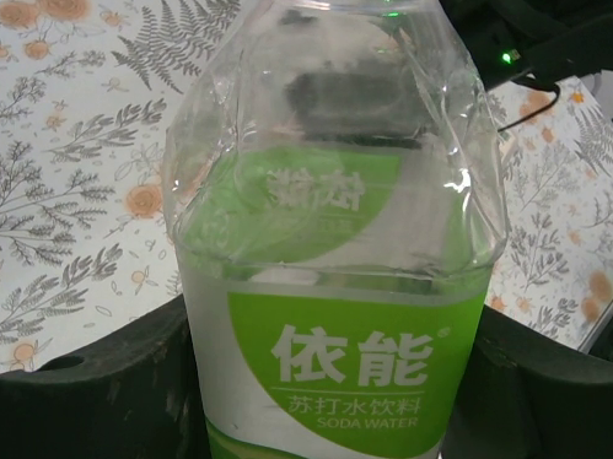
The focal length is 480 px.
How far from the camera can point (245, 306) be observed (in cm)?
7.8

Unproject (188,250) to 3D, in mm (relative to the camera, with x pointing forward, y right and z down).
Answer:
(79, -19, 3)

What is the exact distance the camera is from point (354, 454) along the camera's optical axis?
9.1 cm

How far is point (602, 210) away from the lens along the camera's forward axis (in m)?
0.63

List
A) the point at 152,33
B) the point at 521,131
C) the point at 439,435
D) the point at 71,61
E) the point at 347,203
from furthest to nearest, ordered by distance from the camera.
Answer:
1. the point at 521,131
2. the point at 152,33
3. the point at 71,61
4. the point at 439,435
5. the point at 347,203

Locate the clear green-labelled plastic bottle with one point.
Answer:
[343, 285]

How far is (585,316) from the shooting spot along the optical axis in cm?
55.1

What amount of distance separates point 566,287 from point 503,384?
1.835 feet

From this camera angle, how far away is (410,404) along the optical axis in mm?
86

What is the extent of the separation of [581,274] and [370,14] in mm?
590

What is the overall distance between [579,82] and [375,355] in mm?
787

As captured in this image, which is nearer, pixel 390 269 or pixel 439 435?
pixel 390 269

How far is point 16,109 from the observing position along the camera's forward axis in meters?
0.39

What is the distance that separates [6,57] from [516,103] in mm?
582

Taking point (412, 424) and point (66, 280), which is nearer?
point (412, 424)

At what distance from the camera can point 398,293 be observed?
2.96 inches

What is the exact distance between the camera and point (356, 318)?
76 millimetres

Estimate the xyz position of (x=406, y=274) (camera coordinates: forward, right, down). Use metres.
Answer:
(0.075, 0.016, 0.007)
